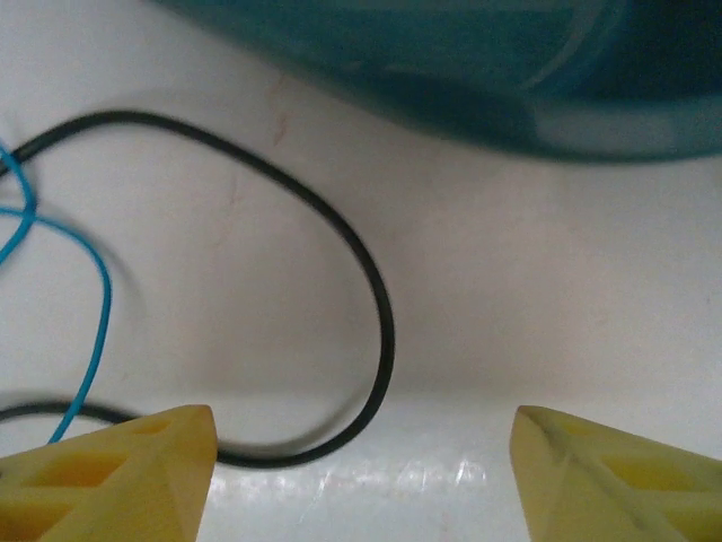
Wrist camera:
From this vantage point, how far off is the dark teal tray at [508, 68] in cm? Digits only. 10.0
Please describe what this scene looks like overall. A pale surface is seen from above, with a black cable curving across it and a thinner blue cord at the left. Part of a glossy teal object fills the upper right, and two yellow gripper fingers reach in from the bottom corners.
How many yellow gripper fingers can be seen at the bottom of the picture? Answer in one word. Two
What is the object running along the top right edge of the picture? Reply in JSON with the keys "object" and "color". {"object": "rounded glossy container, only partly in view", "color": "dark teal"}
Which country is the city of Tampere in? Tampere is in Finland.
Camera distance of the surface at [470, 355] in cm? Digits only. 11.1
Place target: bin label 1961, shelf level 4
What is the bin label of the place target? Bin label 1961
